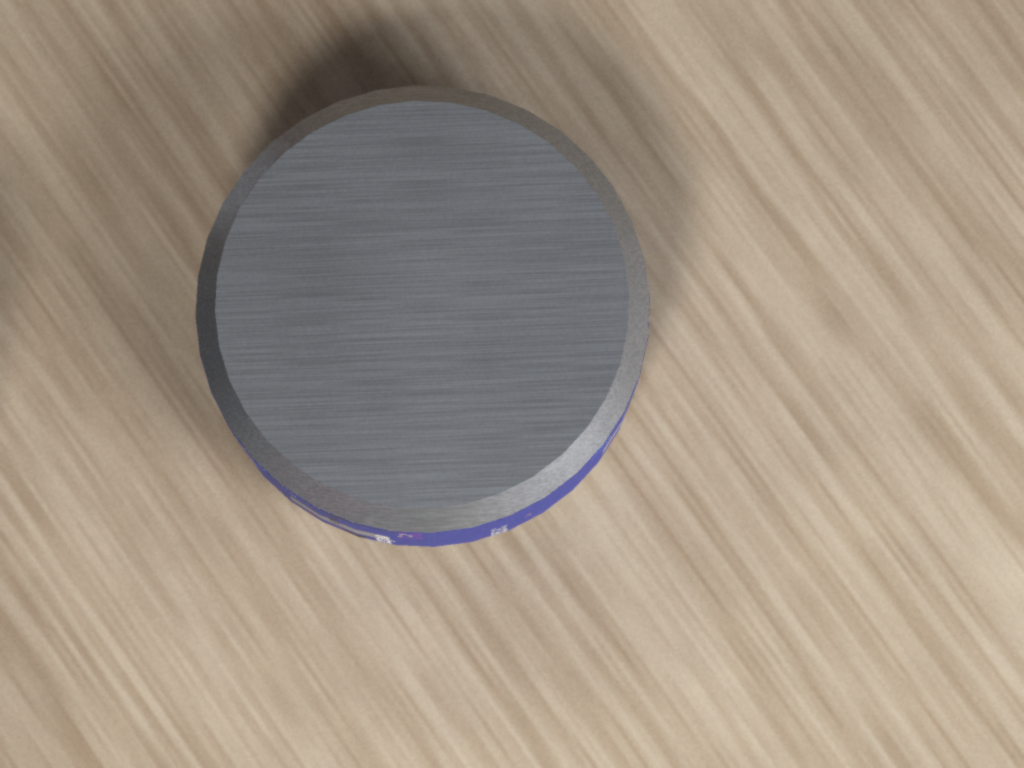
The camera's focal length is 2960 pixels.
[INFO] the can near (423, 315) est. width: 8 centimetres
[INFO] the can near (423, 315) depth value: 55 centimetres
